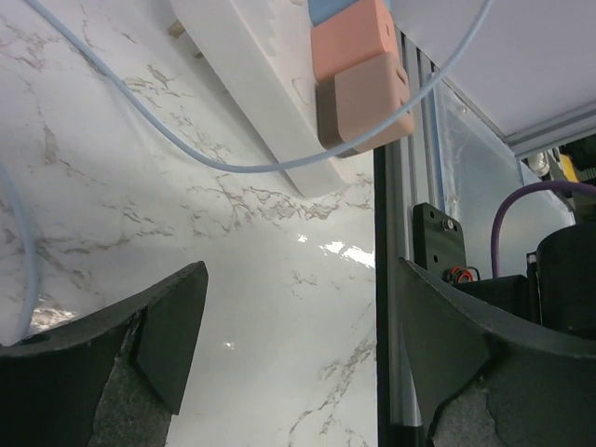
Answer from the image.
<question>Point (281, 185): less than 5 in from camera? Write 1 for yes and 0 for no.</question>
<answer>0</answer>
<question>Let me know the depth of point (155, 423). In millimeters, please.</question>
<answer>about 101 mm</answer>
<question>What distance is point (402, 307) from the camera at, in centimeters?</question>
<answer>about 13.8 cm</answer>
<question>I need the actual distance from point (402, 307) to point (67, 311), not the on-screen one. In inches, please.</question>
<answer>about 4.9 in</answer>
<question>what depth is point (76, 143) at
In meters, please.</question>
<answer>about 0.150 m</answer>
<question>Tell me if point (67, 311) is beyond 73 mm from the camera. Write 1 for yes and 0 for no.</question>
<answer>1</answer>
